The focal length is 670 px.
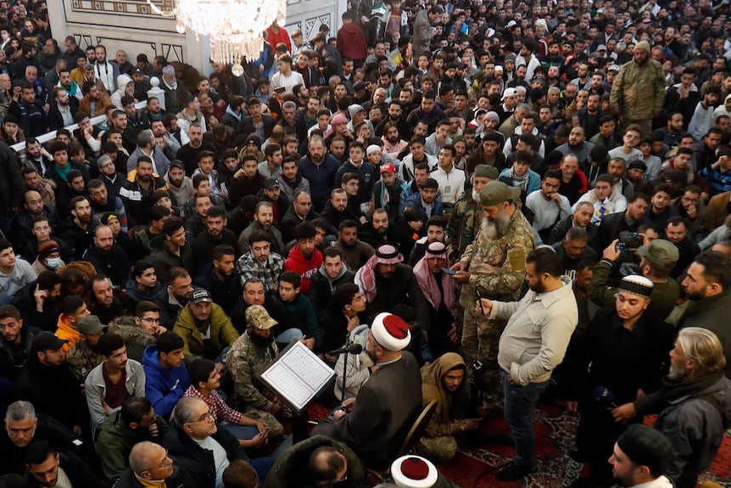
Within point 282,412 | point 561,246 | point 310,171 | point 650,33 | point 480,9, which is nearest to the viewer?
point 282,412

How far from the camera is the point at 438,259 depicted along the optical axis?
4.78m

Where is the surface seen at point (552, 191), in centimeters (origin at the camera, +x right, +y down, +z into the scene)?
(148, -40, 593)

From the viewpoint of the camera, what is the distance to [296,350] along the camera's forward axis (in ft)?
11.6

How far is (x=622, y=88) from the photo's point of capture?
27.4 ft

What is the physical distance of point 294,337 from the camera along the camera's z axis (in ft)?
14.3

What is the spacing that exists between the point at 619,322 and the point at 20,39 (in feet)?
36.6

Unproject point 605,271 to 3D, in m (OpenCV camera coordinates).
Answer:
(1.56, 0.21, 4.82)

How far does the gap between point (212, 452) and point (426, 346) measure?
2.12 metres

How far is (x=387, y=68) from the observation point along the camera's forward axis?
1033 centimetres

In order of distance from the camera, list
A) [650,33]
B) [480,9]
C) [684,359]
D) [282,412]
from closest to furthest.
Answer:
[684,359], [282,412], [650,33], [480,9]

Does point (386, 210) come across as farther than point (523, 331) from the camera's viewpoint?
Yes

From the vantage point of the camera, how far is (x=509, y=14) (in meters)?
15.0

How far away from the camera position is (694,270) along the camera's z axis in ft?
12.7

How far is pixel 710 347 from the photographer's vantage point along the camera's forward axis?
3.18 metres

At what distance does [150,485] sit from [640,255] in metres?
3.29

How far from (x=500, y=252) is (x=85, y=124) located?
552 centimetres

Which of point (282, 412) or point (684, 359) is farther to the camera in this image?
point (282, 412)

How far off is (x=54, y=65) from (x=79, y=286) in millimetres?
7719

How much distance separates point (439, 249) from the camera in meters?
4.77

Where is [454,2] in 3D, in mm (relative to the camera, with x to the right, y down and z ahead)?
(1844, -5298, 16122)

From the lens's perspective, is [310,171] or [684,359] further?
[310,171]

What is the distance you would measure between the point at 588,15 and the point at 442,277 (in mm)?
11407
